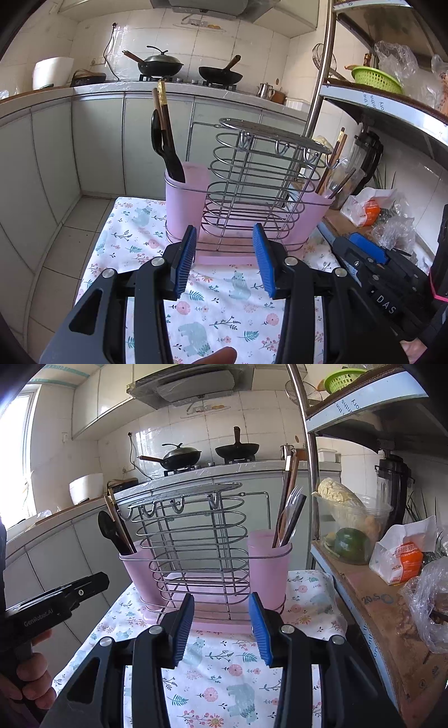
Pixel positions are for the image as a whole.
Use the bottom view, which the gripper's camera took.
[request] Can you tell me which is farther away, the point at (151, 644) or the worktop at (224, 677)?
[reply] the worktop at (224, 677)
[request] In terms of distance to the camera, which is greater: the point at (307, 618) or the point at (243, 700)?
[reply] the point at (307, 618)
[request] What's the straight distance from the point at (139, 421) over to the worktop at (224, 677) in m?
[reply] 1.933 m
